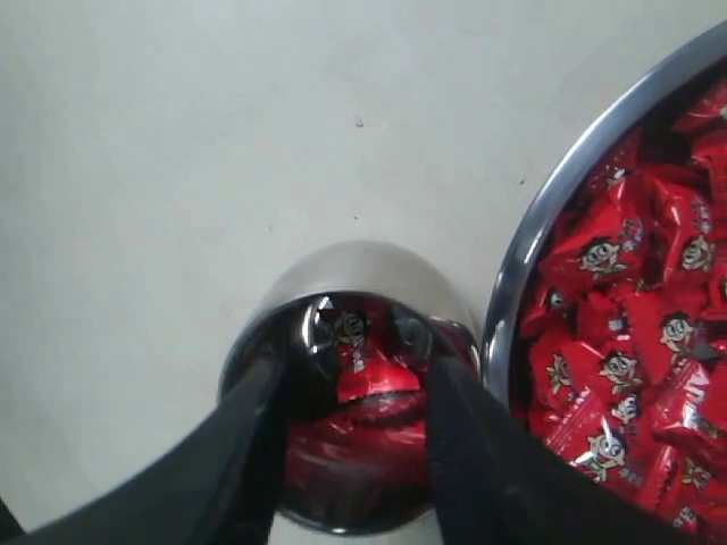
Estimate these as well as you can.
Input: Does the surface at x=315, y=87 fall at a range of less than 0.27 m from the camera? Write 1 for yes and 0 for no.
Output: 1
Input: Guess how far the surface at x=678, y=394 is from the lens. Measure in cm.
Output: ~20.3 cm.
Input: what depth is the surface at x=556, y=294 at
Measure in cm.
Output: ~18.8 cm.
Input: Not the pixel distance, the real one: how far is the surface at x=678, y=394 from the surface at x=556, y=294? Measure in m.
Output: ~0.063 m.
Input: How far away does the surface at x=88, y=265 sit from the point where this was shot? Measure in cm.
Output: ~22.8 cm.
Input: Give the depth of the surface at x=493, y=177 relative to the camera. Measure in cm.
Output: ~20.6 cm.
